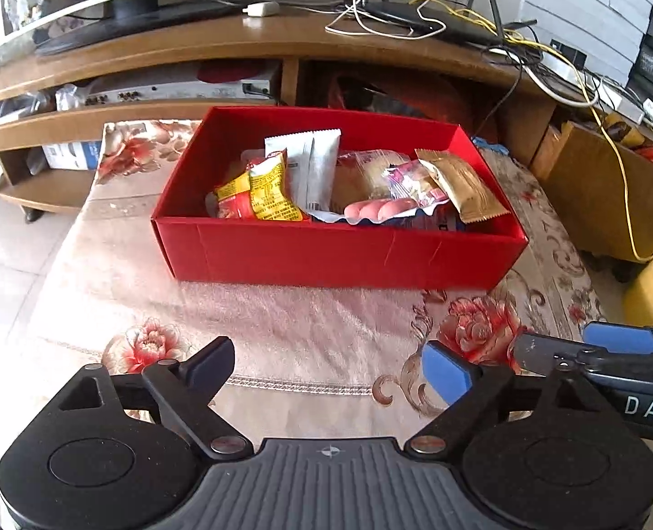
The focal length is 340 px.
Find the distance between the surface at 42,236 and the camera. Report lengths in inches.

About 24 in

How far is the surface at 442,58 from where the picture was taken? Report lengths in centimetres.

About 35 cm

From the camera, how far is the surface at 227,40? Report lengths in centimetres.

About 32 cm

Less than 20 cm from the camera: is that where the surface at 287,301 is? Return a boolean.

False

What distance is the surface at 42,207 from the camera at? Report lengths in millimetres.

About 506 mm

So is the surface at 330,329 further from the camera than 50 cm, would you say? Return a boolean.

False

